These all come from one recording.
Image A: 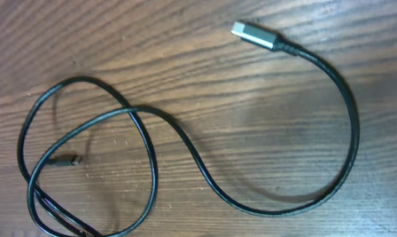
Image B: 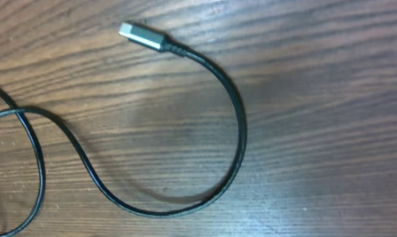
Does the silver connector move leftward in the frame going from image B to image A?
no
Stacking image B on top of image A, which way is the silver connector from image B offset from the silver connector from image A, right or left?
left
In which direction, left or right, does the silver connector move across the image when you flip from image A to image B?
left
